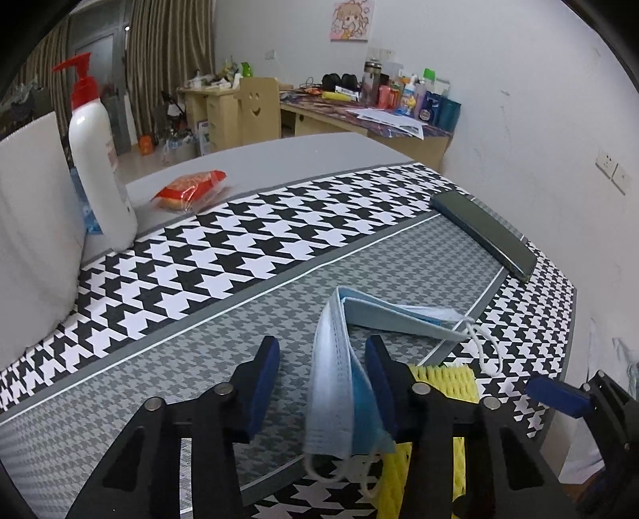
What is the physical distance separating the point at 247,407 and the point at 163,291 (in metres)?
0.136

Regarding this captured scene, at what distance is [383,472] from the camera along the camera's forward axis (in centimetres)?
9.2

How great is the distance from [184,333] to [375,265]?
0.153m

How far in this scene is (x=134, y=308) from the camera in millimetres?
145

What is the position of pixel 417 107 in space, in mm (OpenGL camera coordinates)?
(395, 705, -779)

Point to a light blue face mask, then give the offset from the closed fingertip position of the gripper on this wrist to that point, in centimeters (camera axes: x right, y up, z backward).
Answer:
[340, 375], offset (0.9, -0.9, 2.6)

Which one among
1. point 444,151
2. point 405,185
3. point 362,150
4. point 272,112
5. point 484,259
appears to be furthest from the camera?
point 444,151

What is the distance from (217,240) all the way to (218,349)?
0.103 meters

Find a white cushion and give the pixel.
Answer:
(32,224)

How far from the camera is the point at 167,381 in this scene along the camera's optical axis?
0.385 feet

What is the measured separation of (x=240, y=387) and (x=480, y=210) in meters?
0.344

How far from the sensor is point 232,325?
0.149 meters

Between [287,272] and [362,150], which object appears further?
[362,150]

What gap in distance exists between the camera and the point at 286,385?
0.422 ft

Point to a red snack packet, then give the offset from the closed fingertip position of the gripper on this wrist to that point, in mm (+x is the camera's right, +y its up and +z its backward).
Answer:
[192, 190], offset (-130, 123, -82)

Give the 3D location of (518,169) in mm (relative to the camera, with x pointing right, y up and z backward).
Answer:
(763, 422, -651)

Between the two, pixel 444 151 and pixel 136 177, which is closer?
pixel 444 151

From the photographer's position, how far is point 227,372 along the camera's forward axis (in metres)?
0.129

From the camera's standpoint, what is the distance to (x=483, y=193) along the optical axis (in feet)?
2.727

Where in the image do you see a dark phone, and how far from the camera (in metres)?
[485, 234], 0.238 metres

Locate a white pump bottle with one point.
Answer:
(98, 160)

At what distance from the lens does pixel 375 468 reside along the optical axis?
10.0 centimetres
